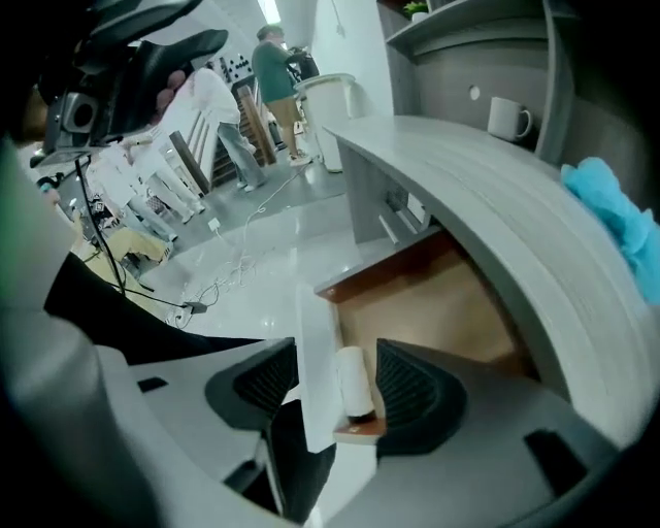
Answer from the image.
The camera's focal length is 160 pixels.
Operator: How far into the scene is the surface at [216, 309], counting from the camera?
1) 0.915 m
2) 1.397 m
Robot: 1
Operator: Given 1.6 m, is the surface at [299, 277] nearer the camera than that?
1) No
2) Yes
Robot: 2
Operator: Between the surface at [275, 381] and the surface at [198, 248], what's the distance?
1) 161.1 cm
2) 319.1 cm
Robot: 1
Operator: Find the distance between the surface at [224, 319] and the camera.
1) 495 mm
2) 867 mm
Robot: 2
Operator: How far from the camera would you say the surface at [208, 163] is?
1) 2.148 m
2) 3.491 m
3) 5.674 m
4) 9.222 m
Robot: 1
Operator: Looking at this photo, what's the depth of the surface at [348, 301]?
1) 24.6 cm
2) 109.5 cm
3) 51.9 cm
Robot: 1
